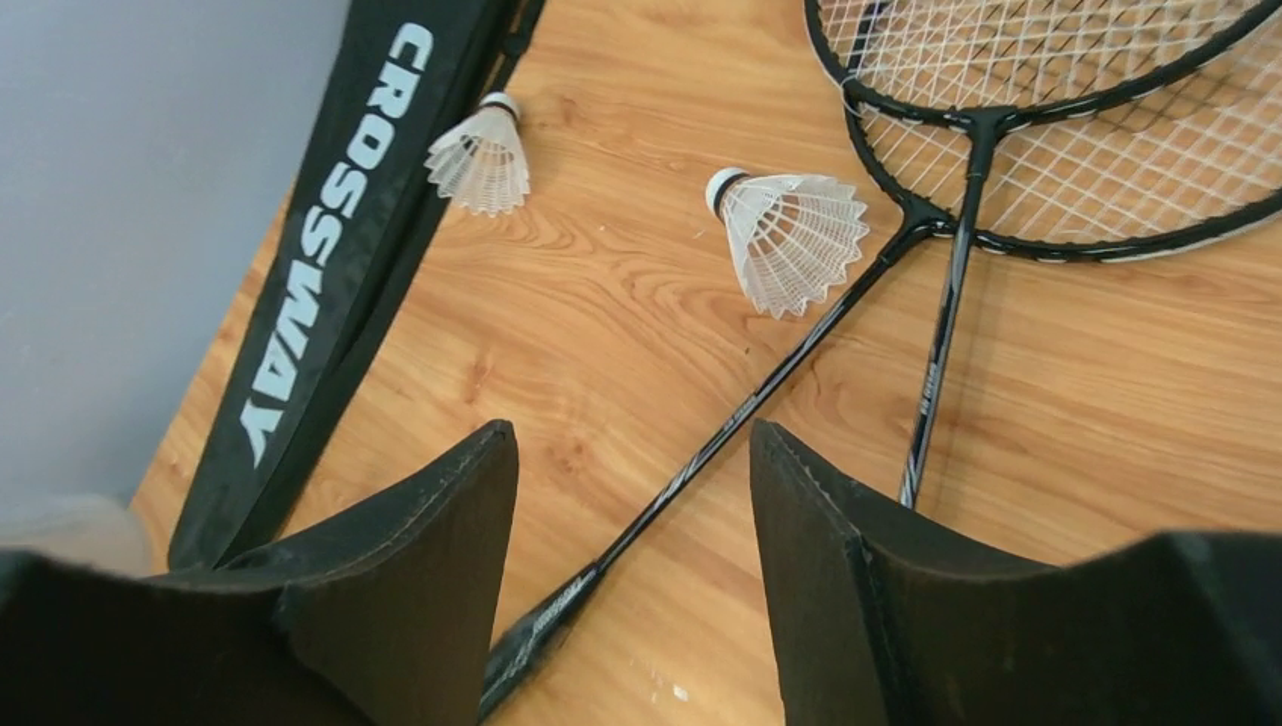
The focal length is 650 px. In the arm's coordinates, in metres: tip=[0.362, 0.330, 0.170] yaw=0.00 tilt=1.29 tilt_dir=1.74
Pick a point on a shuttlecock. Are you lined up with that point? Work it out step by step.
Shuttlecock: pixel (789, 215)
Spot straight below the gripper: (806, 515)
Error right in the picture ~ 0.015 m (measured in the arm's xy plane; from this camera angle, the point appears left of the landing spot)
Error up in the picture ~ 0.123 m
Picture right, in the arm's axes = (cos(yaw), sin(yaw)) = (cos(0.00), sin(0.00)) = (1.000, 0.000)
Picture up, in the arm's axes = (-sin(yaw), cos(yaw)) = (0.000, 1.000)
Move = error right * picture right + error up * picture up = 0.015 * (1.000, 0.000) + 0.123 * (0.000, 1.000) = (0.015, 0.123) m
Target = tip + move = (0.362, 0.330) + (0.015, 0.123) = (0.377, 0.453) m
Distance to move = sqrt(0.015**2 + 0.123**2) = 0.124 m
Lined up (within 0.02 m)? 0.124 >= 0.02, so no
